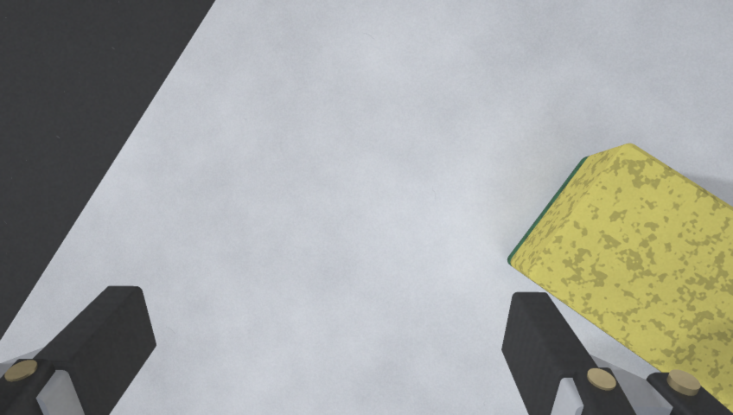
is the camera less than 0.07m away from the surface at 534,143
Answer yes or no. No
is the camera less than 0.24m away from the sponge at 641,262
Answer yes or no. Yes
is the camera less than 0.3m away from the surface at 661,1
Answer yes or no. Yes
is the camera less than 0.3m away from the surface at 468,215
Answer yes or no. Yes
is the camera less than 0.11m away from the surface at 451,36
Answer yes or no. No
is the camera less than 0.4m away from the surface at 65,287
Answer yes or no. Yes
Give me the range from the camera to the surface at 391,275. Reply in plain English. Approximately 0.185m.
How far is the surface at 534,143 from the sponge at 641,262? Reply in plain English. They're about 0.066m apart.
